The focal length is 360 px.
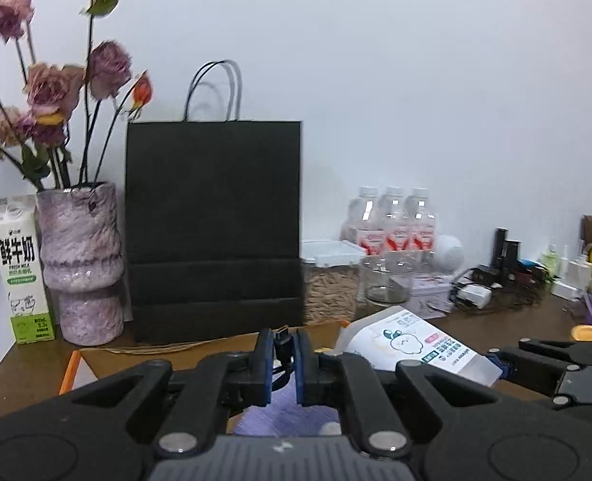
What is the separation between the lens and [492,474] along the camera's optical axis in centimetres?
4.4

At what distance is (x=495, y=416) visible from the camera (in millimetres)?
60

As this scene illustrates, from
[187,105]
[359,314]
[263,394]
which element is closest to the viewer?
[263,394]

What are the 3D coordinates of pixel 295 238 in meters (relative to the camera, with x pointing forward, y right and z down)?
(0.526, -0.001, -0.004)

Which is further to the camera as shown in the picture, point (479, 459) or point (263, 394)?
point (263, 394)

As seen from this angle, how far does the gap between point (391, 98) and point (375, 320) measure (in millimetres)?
576

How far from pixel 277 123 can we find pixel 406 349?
39.2 cm

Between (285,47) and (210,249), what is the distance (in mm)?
377

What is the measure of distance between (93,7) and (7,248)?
1.207 ft

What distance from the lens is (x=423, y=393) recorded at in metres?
0.076

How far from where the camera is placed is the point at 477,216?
77.9 cm

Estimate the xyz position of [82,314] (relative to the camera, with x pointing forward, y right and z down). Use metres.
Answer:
(0.457, -0.318, 0.110)

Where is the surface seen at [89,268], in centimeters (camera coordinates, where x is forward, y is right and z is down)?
(44.1, -28.7, 3.8)

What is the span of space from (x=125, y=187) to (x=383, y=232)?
44.7 centimetres

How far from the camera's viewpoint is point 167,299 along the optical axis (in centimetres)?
49.3

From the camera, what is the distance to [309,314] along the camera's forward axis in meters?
0.574

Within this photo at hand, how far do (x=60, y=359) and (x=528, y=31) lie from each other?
1301 millimetres

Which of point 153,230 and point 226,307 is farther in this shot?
point 226,307

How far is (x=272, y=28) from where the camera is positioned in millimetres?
555

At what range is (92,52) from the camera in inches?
13.05

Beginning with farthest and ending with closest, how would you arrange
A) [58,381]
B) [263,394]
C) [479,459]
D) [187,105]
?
[187,105] > [58,381] > [263,394] > [479,459]

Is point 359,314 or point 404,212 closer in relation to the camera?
point 359,314

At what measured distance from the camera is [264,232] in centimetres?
51.5
